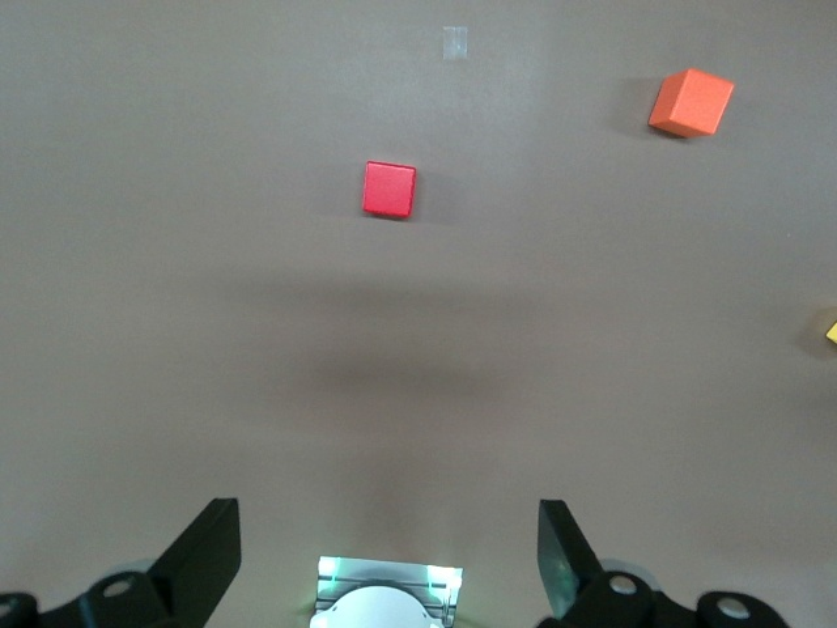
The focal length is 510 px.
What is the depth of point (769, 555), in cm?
70.3
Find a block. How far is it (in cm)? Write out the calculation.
Location: (693, 98)
Edges: (659, 91), (722, 115)
Size in the image = √((722 − 659)² + (115 − 91)²) = 67 px
Real size ≈ 6.4 cm
Depth = focal length × real size ÷ size in the image = 510 × 6.4 ÷ 67 = 48.7 cm
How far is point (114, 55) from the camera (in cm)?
50.4
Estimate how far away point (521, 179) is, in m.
0.548
